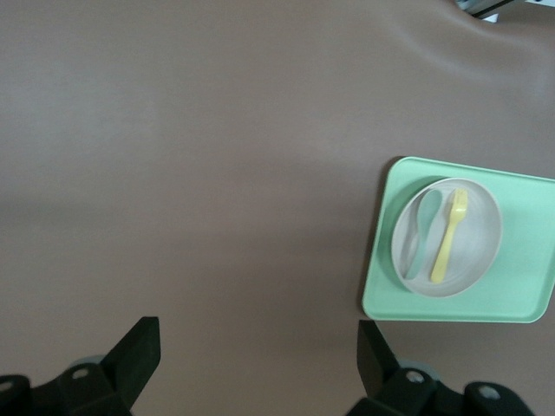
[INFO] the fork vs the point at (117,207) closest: The point at (117,207).
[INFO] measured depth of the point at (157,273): 0.46 m.
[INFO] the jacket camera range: Not visible.
